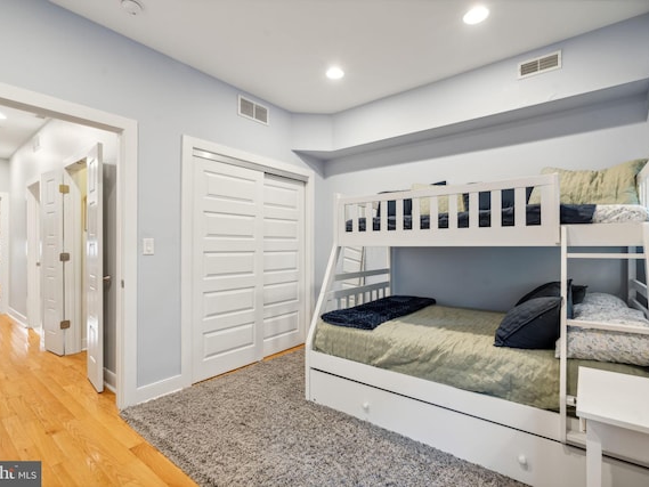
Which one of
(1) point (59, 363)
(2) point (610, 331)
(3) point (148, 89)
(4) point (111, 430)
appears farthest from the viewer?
(1) point (59, 363)

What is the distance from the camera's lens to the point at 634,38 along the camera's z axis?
6.70ft

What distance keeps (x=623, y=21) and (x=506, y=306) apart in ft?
6.92

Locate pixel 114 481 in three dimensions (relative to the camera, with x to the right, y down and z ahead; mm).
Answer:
(-991, 1126, 1529)

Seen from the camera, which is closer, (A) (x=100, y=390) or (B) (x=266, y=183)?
(A) (x=100, y=390)

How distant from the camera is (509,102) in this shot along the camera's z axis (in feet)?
8.15

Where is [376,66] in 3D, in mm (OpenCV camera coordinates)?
(428, -1440, 2615)

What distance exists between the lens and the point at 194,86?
2621 mm

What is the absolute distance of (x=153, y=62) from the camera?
2.37 meters

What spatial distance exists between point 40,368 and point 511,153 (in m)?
4.58

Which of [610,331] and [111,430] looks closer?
[610,331]

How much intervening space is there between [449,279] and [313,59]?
2239 millimetres

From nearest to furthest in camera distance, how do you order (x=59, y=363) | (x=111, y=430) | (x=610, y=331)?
(x=610, y=331) → (x=111, y=430) → (x=59, y=363)

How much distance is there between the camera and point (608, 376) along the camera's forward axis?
1.11 m

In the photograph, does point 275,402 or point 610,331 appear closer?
point 610,331

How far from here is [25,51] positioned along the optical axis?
1.80 meters

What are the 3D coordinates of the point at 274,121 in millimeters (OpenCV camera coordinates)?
(-513, -1250, 3298)

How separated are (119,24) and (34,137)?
315 centimetres

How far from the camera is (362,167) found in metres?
3.65

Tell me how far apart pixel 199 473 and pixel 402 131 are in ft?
9.66

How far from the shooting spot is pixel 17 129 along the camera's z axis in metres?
4.00

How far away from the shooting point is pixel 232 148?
287 cm

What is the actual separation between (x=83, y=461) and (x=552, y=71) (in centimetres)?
379
